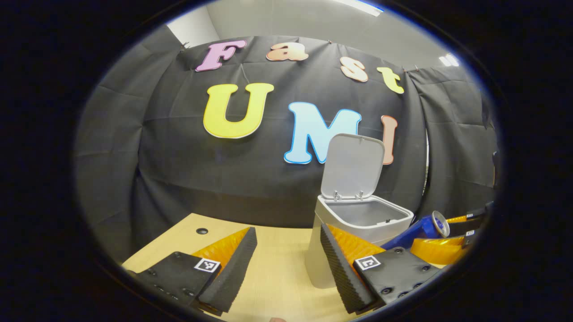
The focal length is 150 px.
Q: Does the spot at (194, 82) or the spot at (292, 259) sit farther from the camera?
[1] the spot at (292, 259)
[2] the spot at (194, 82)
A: 2
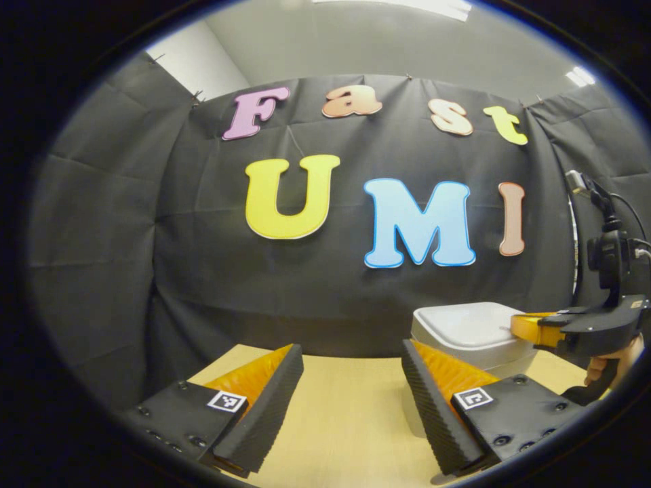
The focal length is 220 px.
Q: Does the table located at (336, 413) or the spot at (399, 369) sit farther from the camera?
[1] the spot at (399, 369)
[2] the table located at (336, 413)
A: 1
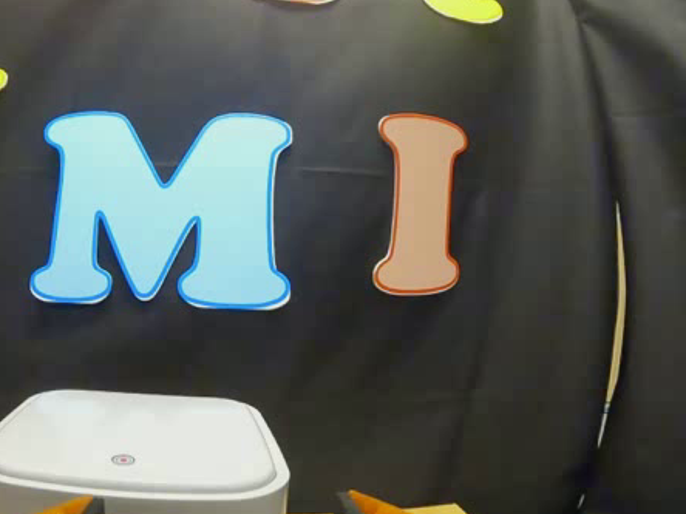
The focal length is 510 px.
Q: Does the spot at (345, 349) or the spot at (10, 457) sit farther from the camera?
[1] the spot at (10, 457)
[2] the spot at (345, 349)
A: 2
